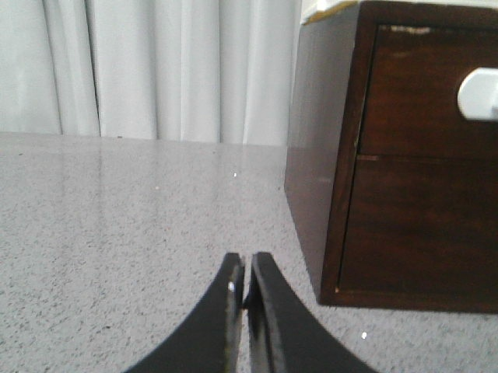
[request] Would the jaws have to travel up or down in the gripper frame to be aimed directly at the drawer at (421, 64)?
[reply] Go up.
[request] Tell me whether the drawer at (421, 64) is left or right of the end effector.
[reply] Going by the photo, right.
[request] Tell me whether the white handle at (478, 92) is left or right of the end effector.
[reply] Going by the photo, right.
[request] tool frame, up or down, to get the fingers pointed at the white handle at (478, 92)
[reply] It's up.
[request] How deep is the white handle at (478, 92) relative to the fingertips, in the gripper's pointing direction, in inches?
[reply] 5.6 inches or so.
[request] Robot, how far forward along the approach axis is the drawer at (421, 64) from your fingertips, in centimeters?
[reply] It's 14.8 centimeters.
